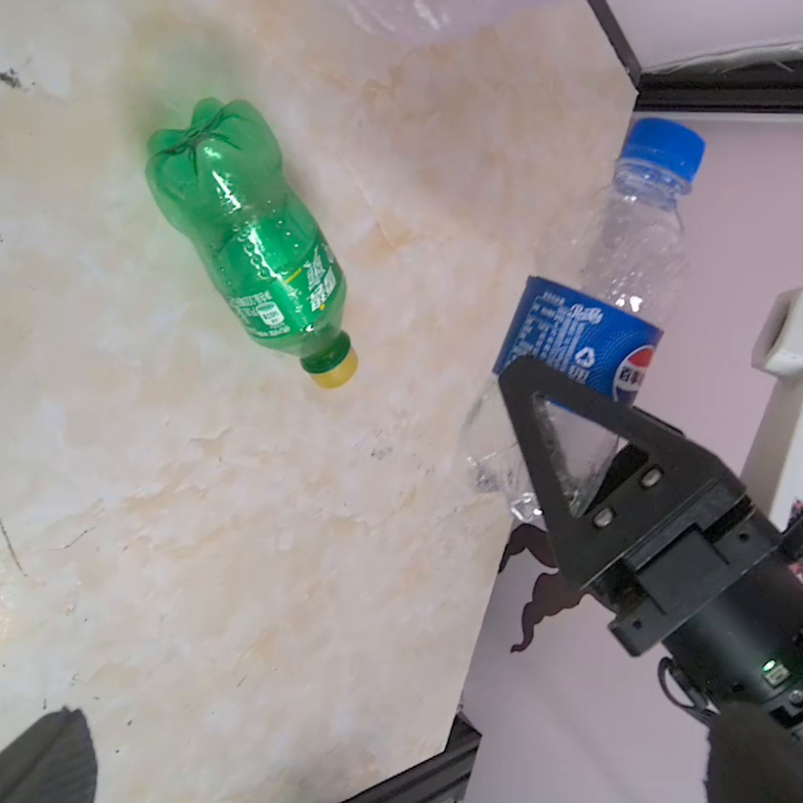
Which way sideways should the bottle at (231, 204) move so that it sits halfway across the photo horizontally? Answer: Right
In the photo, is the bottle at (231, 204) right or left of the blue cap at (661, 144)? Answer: Left
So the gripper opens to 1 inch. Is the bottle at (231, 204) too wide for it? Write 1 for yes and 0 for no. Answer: 1
